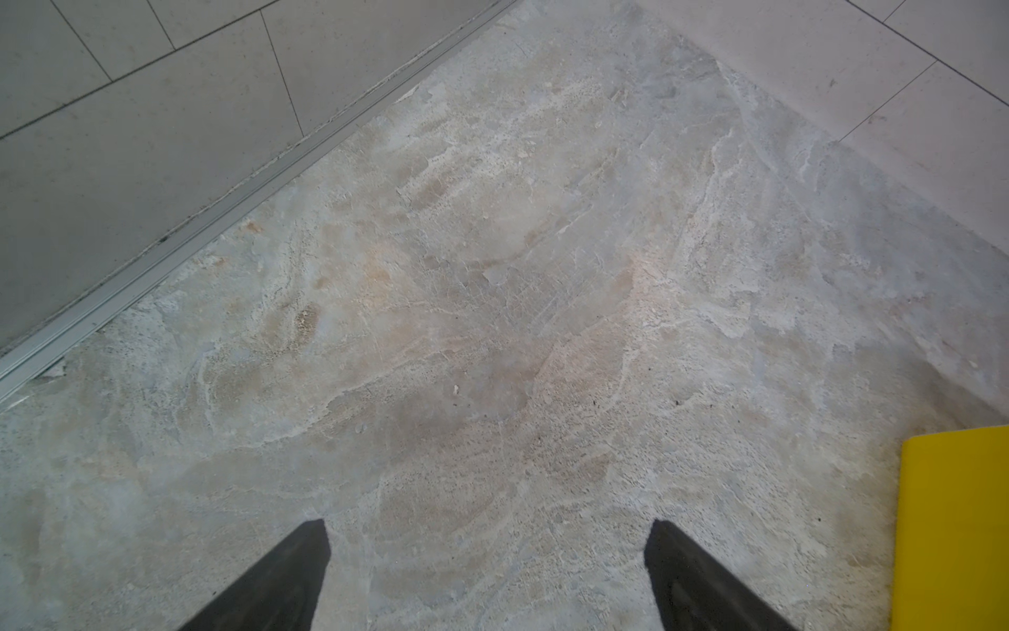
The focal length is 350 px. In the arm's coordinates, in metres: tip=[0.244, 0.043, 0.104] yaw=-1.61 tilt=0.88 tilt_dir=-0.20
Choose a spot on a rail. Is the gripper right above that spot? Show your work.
Rail: pixel (163, 246)
Where the gripper would land: (453, 510)
Error right in the picture ≈ -0.175 m
Error up in the picture ≈ 0.134 m
Picture right, in the arm's axes = (cos(yaw), sin(yaw)) = (cos(-1.61), sin(-1.61)) = (-0.039, -0.999)
Picture up, in the arm's axes = (-sin(yaw), cos(yaw)) = (0.999, -0.039)
Move = error right × picture right + error up × picture up = -0.175 × (-0.039, -0.999) + 0.134 × (0.999, -0.039) = (0.141, 0.170) m
Goal = tip + move = (0.244, 0.043) + (0.141, 0.170) = (0.385, 0.213) m
Distance to move = √(0.141² + 0.170²) = 0.221 m
Lined up (within 0.02 m)? 0.221 ≥ 0.02, so no
